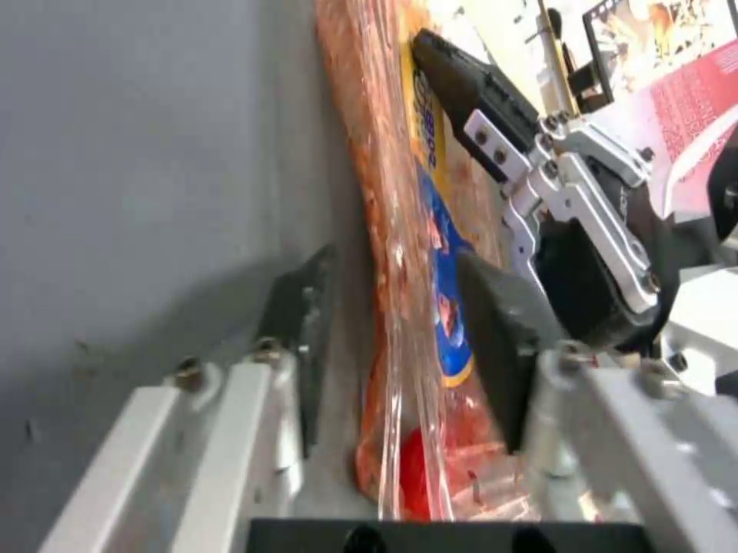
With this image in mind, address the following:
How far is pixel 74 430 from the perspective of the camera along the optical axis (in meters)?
0.076

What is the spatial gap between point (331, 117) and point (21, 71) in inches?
4.35

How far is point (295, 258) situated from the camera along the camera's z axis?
0.135 m

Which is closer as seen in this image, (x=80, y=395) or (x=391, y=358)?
(x=80, y=395)

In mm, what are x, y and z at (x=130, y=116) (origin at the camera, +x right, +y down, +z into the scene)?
(-65, -33, 102)

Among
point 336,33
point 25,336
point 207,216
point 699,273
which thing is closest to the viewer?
point 25,336

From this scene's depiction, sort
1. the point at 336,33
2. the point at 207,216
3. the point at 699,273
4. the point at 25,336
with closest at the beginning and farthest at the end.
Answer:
the point at 25,336
the point at 207,216
the point at 699,273
the point at 336,33

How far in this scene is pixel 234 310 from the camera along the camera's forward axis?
4.39 inches

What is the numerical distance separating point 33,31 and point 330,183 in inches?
3.83

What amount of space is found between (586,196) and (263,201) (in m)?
0.115

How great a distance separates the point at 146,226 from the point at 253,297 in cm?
3.3

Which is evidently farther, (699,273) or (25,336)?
(699,273)

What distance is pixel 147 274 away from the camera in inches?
3.74

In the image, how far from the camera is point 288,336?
0.088 m

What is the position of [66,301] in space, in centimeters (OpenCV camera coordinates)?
(-6.6, 0.4, 8.1)

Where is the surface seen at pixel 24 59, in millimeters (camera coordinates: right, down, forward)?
(-80, -38, 86)

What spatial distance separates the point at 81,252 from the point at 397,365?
9.0 centimetres

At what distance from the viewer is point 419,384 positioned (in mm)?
125

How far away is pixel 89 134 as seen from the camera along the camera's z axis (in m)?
0.093

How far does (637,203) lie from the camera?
15.1cm

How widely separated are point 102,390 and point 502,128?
0.472ft

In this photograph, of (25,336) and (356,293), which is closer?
(25,336)

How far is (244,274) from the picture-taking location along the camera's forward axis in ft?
0.384
